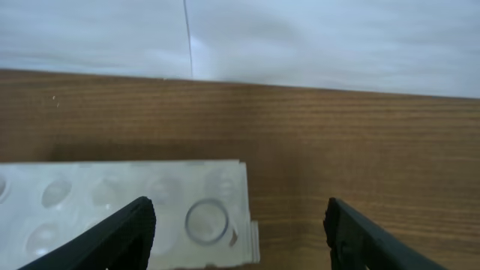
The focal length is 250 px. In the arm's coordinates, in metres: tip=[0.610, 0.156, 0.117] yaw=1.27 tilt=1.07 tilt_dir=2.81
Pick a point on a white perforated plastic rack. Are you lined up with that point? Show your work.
White perforated plastic rack: pixel (58, 196)
Going straight down, the gripper lands at: (234, 232)
Gap right in the image: about -0.094 m
Gap up in the image: about 0.014 m
Image right, in the arm's axes = (cos(yaw), sin(yaw)) = (cos(1.27), sin(1.27)) = (0.296, 0.955)
Image up, in the arm's axes = (-sin(yaw), cos(yaw)) = (-0.955, 0.296)
Move = gap right * image right + gap up * image up = -0.094 * (0.296, 0.955) + 0.014 * (-0.955, 0.296) = (-0.041, -0.086) m
New position = tip + move = (0.610, 0.156) + (-0.041, -0.086) = (0.569, 0.070) m
Distance to move = sqrt((-0.041)^2 + (-0.086)^2) = 0.095 m
Lined up (within 0.02 m)? 0.095 >= 0.02, so no
